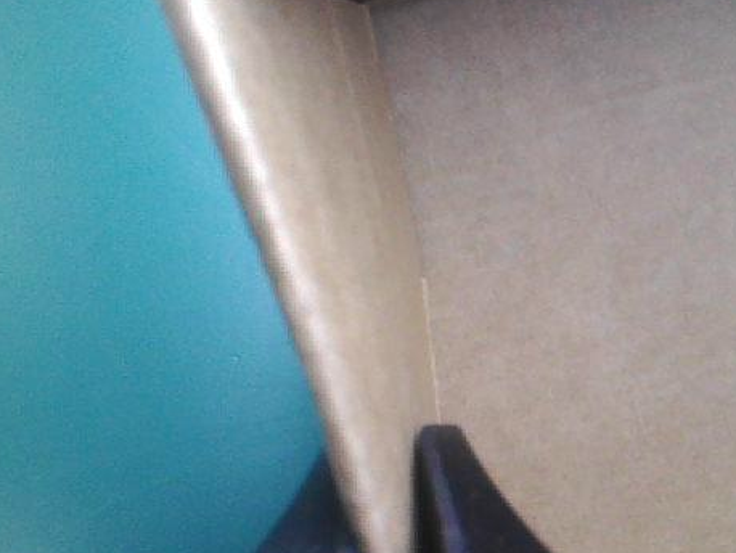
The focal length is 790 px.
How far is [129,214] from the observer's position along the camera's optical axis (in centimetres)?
29.8

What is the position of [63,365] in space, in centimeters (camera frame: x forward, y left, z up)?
(28.4, 10.7, -3.1)

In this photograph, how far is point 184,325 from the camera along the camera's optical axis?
289mm

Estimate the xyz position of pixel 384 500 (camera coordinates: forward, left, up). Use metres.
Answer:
(0.087, -0.002, -0.025)

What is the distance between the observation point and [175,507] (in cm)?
27.4

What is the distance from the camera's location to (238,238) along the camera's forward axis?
0.298 meters

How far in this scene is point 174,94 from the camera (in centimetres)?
31.1

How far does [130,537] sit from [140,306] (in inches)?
3.12

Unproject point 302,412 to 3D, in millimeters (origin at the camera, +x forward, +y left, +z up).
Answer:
(284, 23, -48)

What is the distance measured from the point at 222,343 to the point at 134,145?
8.4 centimetres

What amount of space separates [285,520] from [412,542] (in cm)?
1.7

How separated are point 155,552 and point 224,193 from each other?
0.422ft

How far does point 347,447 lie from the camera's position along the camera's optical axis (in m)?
0.082

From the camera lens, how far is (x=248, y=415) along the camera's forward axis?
28.3 cm

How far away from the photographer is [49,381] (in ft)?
0.925

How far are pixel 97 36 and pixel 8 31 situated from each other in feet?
0.109

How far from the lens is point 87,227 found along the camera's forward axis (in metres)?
0.296

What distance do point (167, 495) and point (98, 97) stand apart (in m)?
0.152
